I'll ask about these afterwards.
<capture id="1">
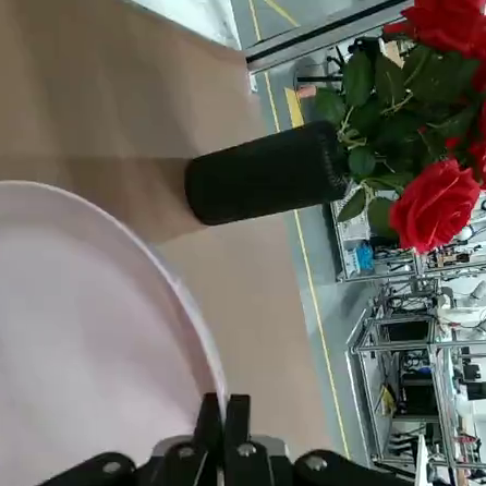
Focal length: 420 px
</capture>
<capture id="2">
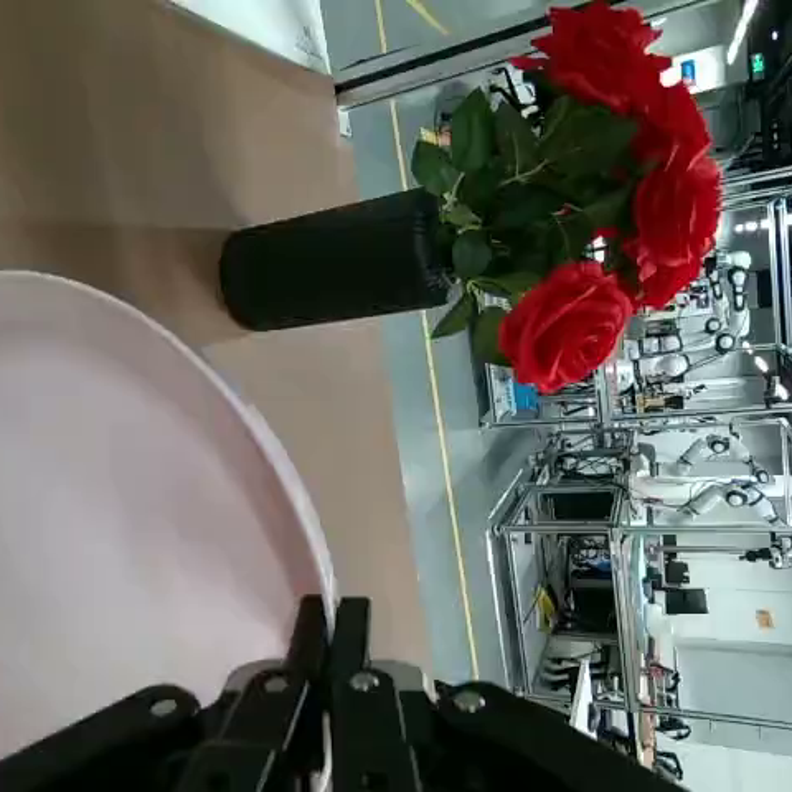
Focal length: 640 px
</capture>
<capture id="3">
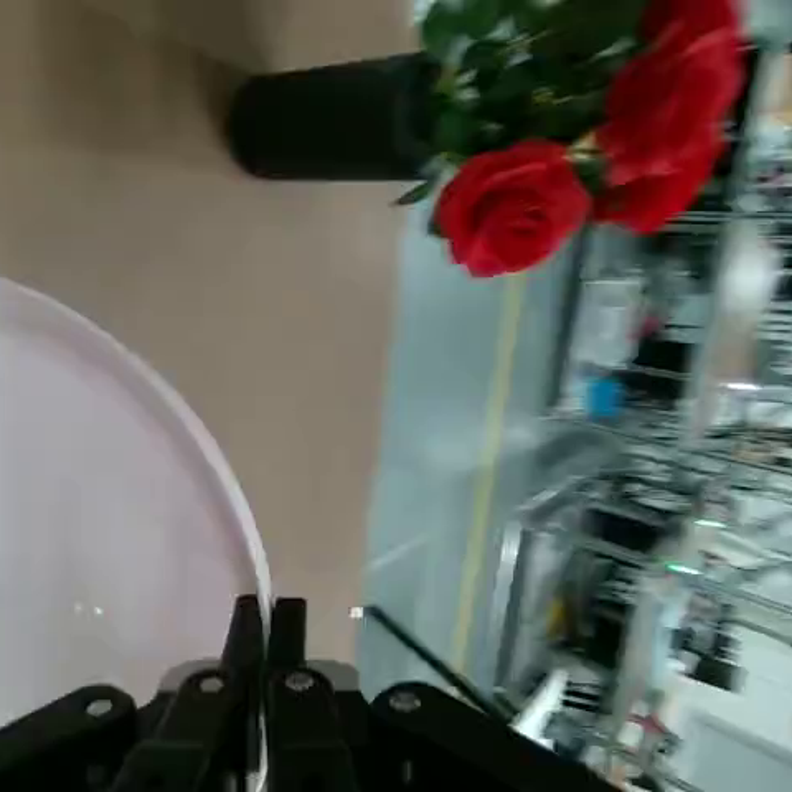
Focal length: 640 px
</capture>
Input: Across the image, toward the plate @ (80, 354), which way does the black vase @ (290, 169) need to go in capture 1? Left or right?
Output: left
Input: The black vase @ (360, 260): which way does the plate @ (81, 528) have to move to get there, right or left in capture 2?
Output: right
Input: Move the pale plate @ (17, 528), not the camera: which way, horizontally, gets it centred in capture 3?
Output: right
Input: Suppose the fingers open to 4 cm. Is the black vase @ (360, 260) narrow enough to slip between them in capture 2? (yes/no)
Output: no
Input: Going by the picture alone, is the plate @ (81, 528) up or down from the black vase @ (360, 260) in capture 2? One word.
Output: down
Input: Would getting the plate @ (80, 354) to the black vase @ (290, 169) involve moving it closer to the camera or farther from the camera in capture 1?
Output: farther
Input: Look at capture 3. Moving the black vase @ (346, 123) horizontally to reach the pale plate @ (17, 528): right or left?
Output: left
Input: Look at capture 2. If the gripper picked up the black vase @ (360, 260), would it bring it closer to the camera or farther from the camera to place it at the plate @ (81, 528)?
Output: closer
